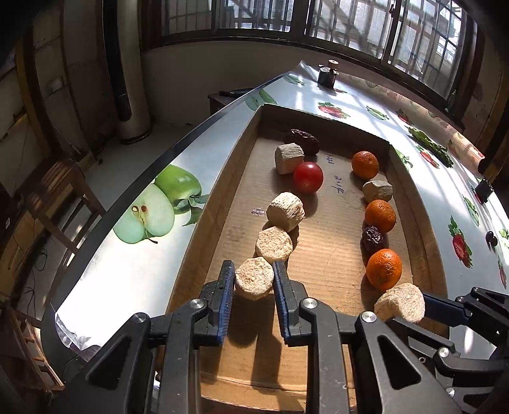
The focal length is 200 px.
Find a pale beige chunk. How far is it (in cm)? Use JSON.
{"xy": [255, 273], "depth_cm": 10.7}
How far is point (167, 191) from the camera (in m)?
0.164
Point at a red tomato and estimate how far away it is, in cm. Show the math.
Location: (308, 175)
Endpoints: (308, 161), (308, 193)
Size in pixels = 193 - 161 = 32 px
True size: about 2.9 cm
Depth = focal length * true size / size in pixels = 200 * 2.9 / 32 = 18.1 cm
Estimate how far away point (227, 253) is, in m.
0.145
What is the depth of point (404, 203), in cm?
18.5
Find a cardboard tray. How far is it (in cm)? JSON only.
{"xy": [255, 371], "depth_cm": 9.6}
